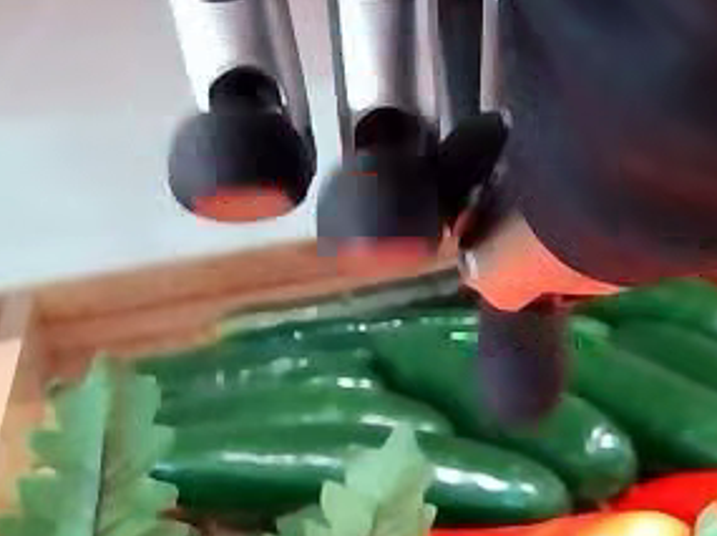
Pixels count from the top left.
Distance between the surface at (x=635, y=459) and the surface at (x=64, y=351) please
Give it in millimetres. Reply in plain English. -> Between the surface at (x=635, y=459) and the surface at (x=64, y=351), the distance is 341 mm.
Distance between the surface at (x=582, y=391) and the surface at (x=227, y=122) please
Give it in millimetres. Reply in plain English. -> Between the surface at (x=582, y=391) and the surface at (x=227, y=122), the distance is 233 mm.
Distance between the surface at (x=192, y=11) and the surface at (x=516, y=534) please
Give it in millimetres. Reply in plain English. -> Between the surface at (x=192, y=11) and the surface at (x=516, y=534), the distance is 168 mm.
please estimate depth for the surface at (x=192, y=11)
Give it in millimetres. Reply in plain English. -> The distance between the camera and the surface at (x=192, y=11) comes out to 126 mm.
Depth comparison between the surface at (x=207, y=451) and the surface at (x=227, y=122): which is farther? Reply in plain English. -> Comparing how far the surface at (x=207, y=451) and the surface at (x=227, y=122) are from the camera, the farther is the surface at (x=207, y=451).
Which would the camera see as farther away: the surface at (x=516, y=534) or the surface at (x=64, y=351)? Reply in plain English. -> Of the surface at (x=516, y=534) and the surface at (x=64, y=351), the one farther from the camera is the surface at (x=64, y=351).
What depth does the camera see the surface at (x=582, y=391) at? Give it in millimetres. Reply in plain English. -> The range from the camera to the surface at (x=582, y=391) is 317 mm.
